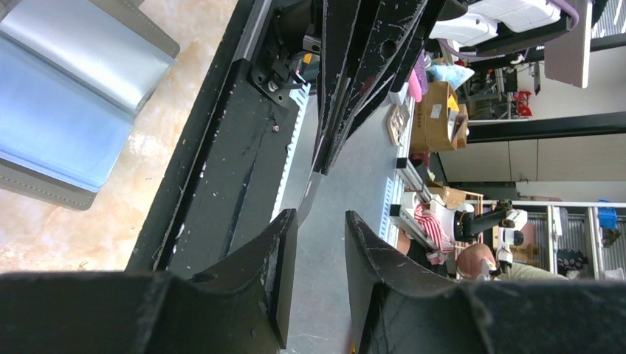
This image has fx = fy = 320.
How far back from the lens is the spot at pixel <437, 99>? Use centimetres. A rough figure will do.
307
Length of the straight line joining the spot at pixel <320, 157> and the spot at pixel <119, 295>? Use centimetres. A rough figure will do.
16
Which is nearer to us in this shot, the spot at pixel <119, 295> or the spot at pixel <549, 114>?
spot at pixel <119, 295>
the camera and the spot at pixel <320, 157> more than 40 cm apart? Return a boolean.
false
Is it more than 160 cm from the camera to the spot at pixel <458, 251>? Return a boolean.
false
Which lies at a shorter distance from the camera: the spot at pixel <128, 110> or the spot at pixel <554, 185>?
spot at pixel <128, 110>
